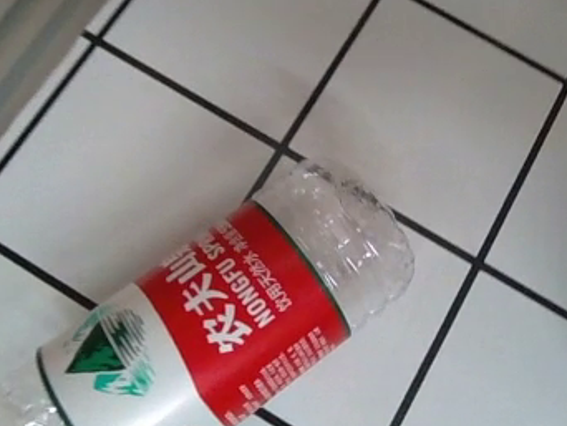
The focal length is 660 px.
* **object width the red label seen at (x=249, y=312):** 50 mm.
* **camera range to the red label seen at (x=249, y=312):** 212 mm.
